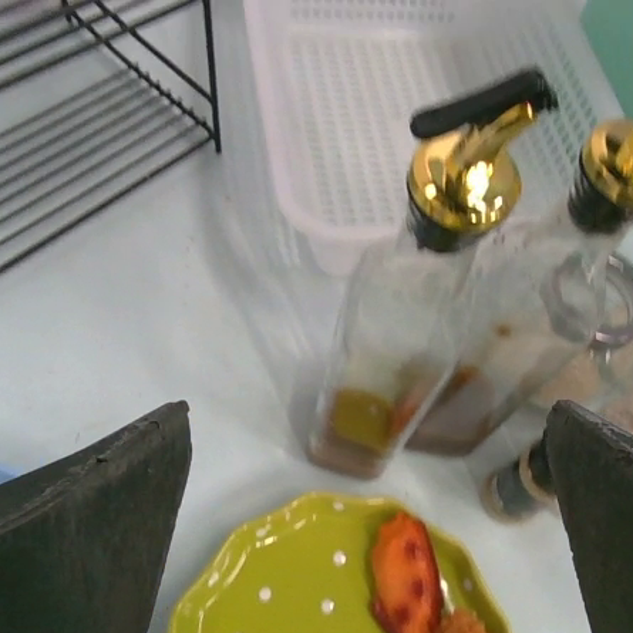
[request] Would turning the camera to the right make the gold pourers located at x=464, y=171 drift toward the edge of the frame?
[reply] No.
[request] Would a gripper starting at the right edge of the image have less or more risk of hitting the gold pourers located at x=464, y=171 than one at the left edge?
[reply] More.
